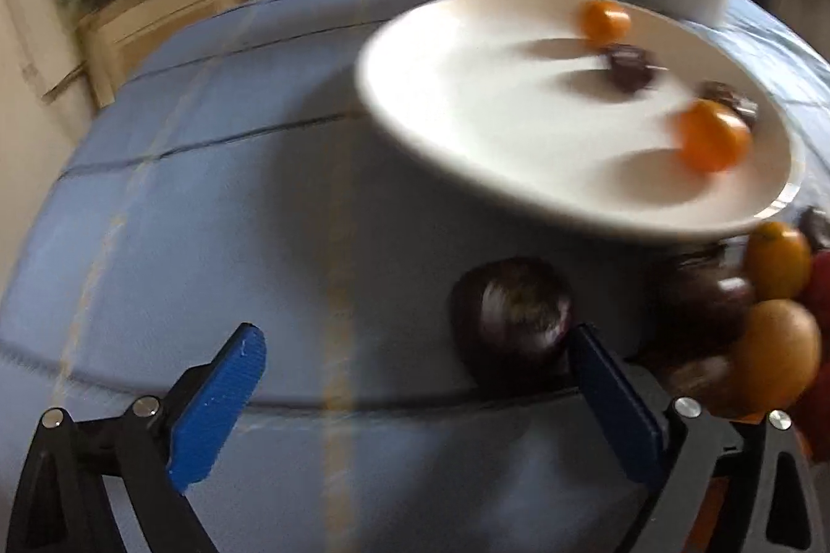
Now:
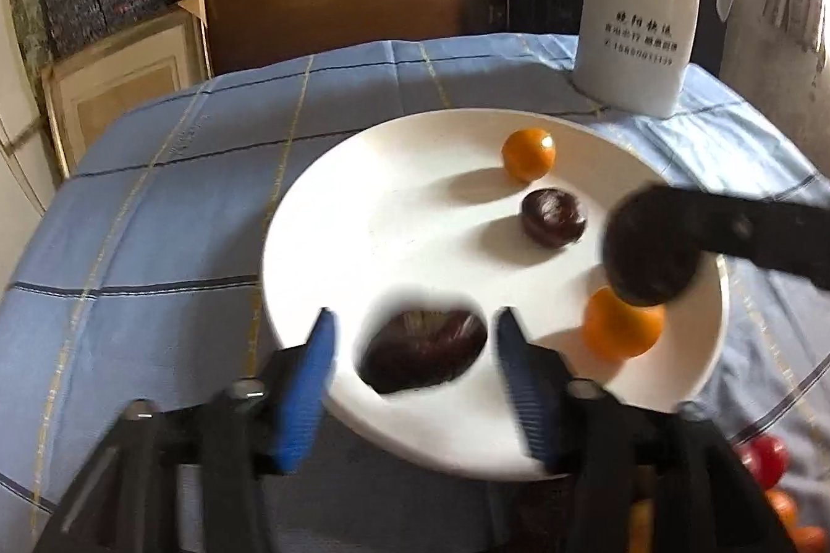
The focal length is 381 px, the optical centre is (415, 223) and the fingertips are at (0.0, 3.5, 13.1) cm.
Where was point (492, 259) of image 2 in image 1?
[578, 96]
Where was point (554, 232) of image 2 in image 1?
[636, 75]
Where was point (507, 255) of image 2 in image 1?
[591, 94]
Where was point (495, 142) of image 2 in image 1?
[566, 16]
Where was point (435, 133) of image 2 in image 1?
[507, 6]
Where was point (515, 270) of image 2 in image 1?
[601, 106]
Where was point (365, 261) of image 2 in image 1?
[456, 94]
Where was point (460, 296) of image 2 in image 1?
[551, 122]
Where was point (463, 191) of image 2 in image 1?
[539, 51]
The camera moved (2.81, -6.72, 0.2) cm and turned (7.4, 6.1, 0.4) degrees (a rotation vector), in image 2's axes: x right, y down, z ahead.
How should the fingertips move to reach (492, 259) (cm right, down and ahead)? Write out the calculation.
Same point in image 1: (578, 96)
Lens distortion: too large to triangulate
Depth by eye ≈ 21.3 cm
Right of the camera = (x − centre x) × depth / focal length = (492 − 415) × 21.3 / 381 = 4.3 cm
Down from the camera = (y − centre y) × depth / focal length = (259 − 223) × 21.3 / 381 = 2.0 cm
Offset = (right, down, depth) − fingertips = (4.3, 2.0, 21.3) − (0.0, 3.5, 13.1) = (4.3, -1.5, 8.2) cm
Between the fingers? no
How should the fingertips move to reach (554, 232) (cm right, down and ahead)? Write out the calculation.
Same point in image 1: (636, 75)
Lens distortion: too large to triangulate
Depth by eye ≈ 20.6 cm
Right of the camera ≈ 7.9 cm
Down from the camera ≈ 0.5 cm
Offset = (right, down, depth) − fingertips = (7.9, 0.5, 20.6) − (0.0, 3.5, 13.1) = (7.9, -3.0, 7.5) cm
Between the fingers? no
